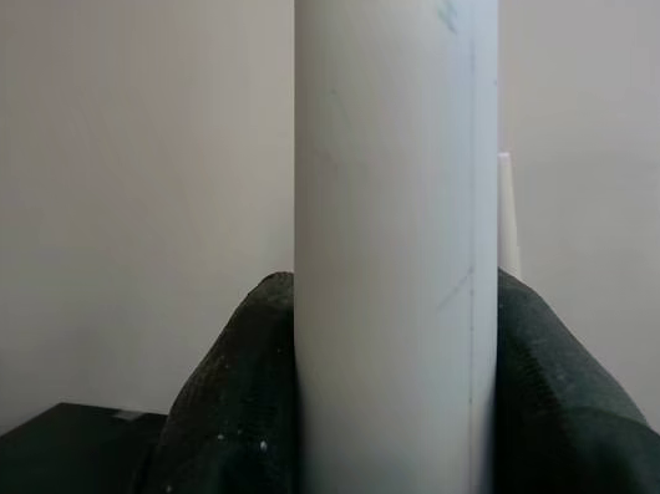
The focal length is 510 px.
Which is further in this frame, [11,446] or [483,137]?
[11,446]

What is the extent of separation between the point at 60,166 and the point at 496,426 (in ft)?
2.870

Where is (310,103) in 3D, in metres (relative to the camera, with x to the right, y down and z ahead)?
(-0.003, -0.018, 0.064)

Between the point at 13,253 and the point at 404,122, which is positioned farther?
the point at 13,253

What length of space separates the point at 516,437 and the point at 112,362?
0.865m

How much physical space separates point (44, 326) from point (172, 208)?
312 mm

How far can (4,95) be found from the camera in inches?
32.11

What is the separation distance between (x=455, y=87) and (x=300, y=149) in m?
0.021

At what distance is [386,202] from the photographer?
0.198ft

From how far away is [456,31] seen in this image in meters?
0.060

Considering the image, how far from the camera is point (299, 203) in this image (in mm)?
66

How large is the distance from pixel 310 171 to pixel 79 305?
0.870 m

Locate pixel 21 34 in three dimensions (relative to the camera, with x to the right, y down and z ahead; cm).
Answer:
(-48.2, -33.3, 79.7)

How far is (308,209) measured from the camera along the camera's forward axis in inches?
2.56

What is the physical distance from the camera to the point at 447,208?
0.199 ft

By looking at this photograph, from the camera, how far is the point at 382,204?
2.39 inches

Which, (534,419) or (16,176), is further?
(16,176)

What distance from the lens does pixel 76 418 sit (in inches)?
33.85

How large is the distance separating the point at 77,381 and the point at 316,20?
3.040 ft

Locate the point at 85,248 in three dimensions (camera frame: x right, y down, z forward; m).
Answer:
(-0.385, 0.002, 0.812)

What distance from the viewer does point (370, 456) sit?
0.211 ft
